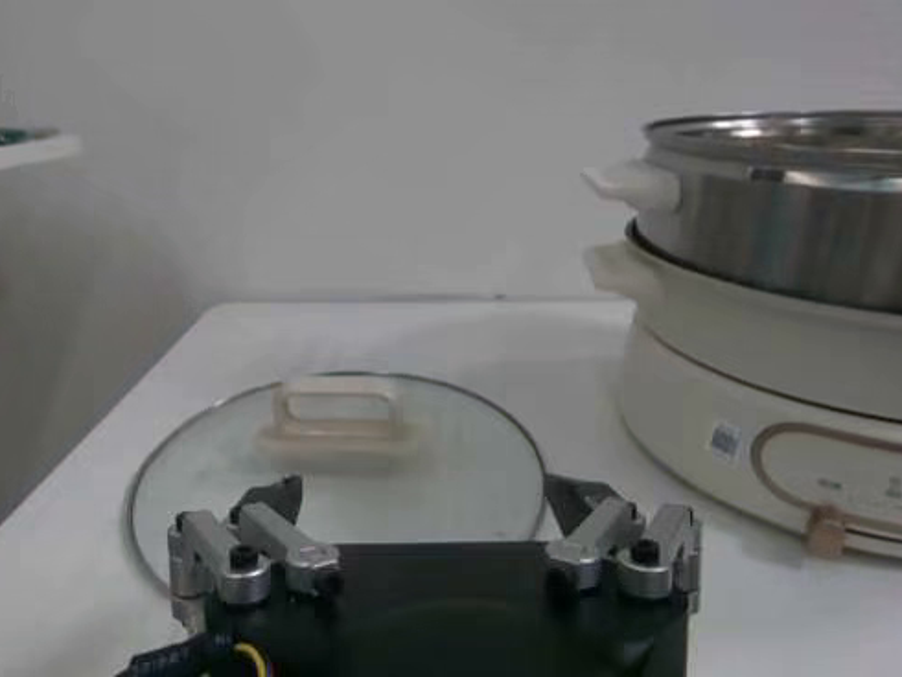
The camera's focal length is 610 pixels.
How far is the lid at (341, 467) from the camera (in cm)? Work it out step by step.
Actual size ≈ 28.7 cm
Endpoints: (127, 497), (532, 442)
Size in pixels = √((532 - 127)² + (497 - 442)²) = 409 px
Distance from the camera = focal length × actual size / size in pixels = 610 × 28.7 / 409 = 42.8 cm
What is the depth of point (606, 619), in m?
0.148
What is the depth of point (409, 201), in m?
0.700
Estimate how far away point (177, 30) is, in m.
0.644
